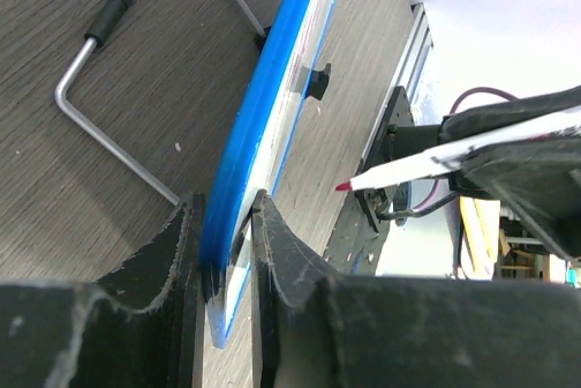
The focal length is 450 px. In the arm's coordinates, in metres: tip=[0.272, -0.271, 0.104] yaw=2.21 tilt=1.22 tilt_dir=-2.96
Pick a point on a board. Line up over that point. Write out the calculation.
Board: pixel (255, 151)
Spot straight below the gripper: (67, 203)
Error right in the image ≈ -0.027 m, after correcting for the viewing angle (in raw pixels, the point is right of the landing spot)
Error up in the image ≈ 0.012 m
Image right, in the arm's axes = (cos(yaw), sin(yaw)) = (cos(2.21), sin(2.21)) = (-0.597, 0.803)
Image up, in the arm's axes = (-sin(yaw), cos(yaw)) = (-0.803, -0.597)
Move = error right · image right + error up · image up = -0.027 · (-0.597, 0.803) + 0.012 · (-0.803, -0.597) = (0.006, -0.029) m
New position = tip + move = (0.272, -0.271) + (0.006, -0.029) = (0.278, -0.300) m
Distance to move = √(0.006² + (-0.029)²) = 0.030 m
Lined up to begin with (within 0.02 m)? 0.030 ≥ 0.02, so no
